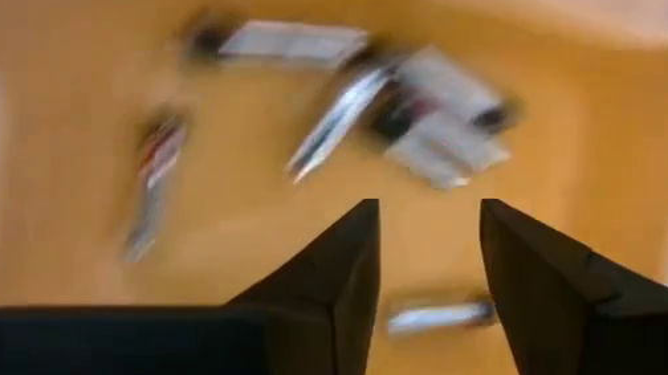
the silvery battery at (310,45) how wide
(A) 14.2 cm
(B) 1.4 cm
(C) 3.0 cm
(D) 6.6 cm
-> B
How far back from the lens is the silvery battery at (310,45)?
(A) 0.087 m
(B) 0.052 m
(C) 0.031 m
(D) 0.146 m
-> D
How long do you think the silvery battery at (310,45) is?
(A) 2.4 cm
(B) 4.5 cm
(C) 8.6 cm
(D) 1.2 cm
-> B
